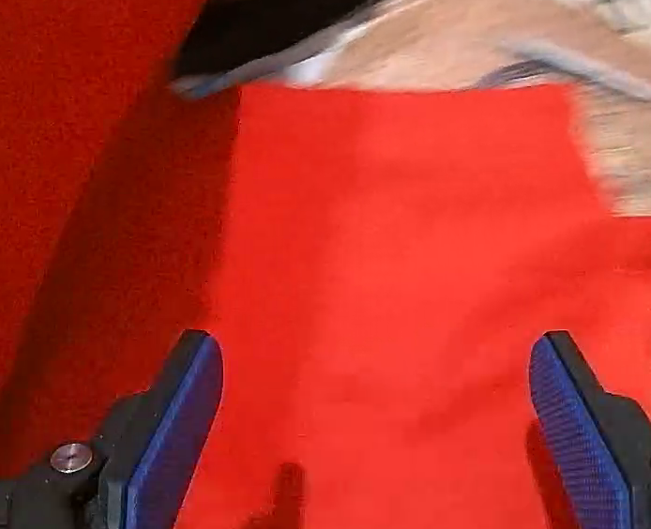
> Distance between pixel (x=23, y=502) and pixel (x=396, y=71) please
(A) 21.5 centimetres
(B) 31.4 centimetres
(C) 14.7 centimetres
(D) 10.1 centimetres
B
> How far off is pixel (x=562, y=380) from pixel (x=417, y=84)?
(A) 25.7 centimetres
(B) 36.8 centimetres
A
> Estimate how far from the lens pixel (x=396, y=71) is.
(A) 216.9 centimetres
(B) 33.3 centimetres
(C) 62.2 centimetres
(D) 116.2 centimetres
B
